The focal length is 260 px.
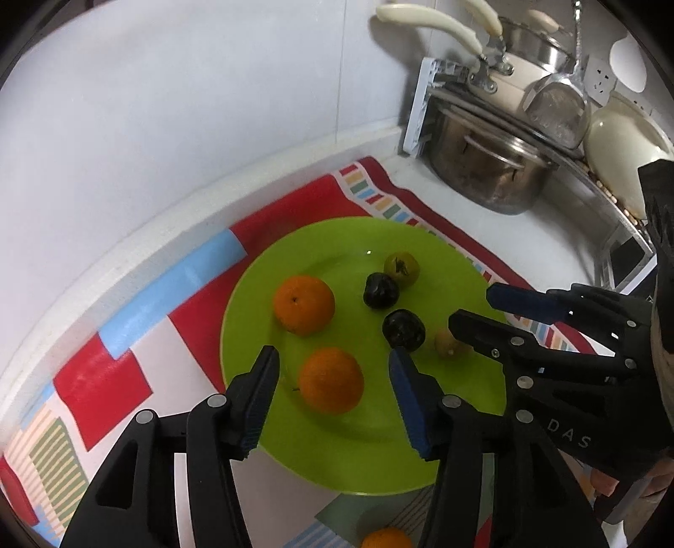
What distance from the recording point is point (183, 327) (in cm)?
18.2

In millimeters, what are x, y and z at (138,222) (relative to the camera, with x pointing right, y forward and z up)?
(-157, 160, 51)

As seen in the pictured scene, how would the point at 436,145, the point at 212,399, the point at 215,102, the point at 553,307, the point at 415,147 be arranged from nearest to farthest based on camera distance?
the point at 212,399, the point at 553,307, the point at 215,102, the point at 436,145, the point at 415,147

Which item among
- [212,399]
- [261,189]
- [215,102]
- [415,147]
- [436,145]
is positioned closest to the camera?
[212,399]

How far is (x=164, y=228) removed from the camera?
0.18 m

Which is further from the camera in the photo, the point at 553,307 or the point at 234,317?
the point at 234,317

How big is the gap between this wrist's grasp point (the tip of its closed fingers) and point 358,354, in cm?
5.4

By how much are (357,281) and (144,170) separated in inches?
7.62

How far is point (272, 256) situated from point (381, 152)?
231mm

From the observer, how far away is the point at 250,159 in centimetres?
20.9

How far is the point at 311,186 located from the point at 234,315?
0.520ft

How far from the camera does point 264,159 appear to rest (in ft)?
0.72

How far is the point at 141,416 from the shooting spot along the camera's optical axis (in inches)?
2.42

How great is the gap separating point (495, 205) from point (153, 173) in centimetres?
38.4

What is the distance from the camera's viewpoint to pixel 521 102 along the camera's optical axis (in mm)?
183

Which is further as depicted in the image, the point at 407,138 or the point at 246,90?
the point at 407,138

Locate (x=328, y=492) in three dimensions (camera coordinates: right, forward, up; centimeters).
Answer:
(-0.4, 12.7, -13.3)

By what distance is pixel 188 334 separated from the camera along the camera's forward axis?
0.18 metres

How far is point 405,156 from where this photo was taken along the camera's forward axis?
1.171 ft

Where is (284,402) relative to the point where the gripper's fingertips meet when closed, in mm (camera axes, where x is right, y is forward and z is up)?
(-31, 19, -38)

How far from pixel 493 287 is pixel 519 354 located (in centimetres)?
7.5

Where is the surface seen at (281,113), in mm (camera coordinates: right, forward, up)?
(-48, 196, 159)

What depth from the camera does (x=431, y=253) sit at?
0.726 feet

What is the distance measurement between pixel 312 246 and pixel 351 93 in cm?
18.8

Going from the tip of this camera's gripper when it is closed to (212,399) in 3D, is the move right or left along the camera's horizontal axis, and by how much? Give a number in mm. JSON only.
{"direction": "left", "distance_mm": 41}

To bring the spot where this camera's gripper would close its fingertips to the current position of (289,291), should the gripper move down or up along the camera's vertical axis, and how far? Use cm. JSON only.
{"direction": "up", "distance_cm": 3.1}
